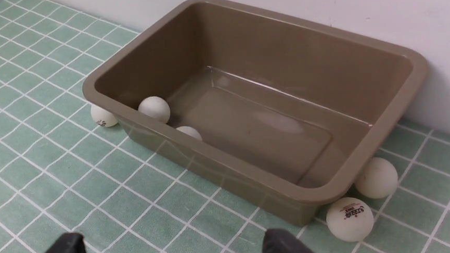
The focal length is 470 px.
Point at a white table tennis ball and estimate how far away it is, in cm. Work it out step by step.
Position in the image: (348, 212)
Endpoints: (349, 197), (349, 241)
Apparent size = 241 - 197 = 44 px
Actual size ~ 4.0 cm
Depth = focal length * actual size / apparent size = 470 * 4.0 / 44 = 42.7 cm
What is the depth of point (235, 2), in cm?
59.7
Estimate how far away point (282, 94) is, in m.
0.599
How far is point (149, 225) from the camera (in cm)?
49.4
